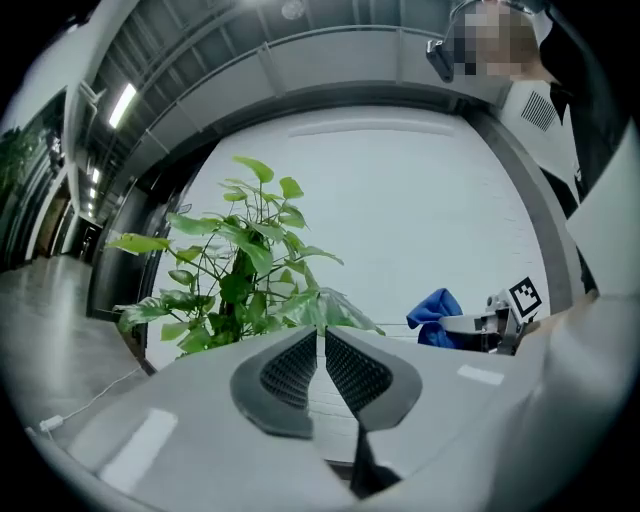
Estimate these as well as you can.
> Which of the spot at pixel 188,200 or the spot at pixel 361,217 is the shorter distance from the camera?
the spot at pixel 361,217
> Range to the spot at pixel 306,123? No need to be exact.
139 centimeters
> Need to know if the spot at pixel 385,124 is further from the camera than the spot at pixel 423,267. Reply YES or NO.
YES
